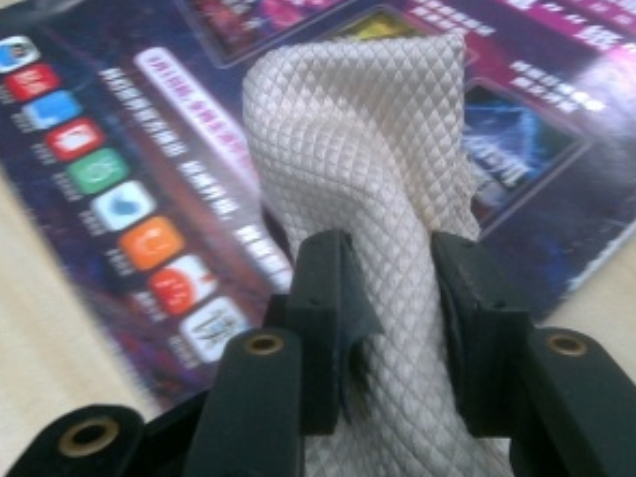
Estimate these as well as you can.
point (74, 319) distance from point (207, 310) (centimetres)	3.8
camera-to-point (445, 443) distance (centimetres)	6.9
point (35, 428) distance from viewpoint (centimetres)	11.1
nearest to cam (point (74, 319)|point (299, 196))	point (299, 196)
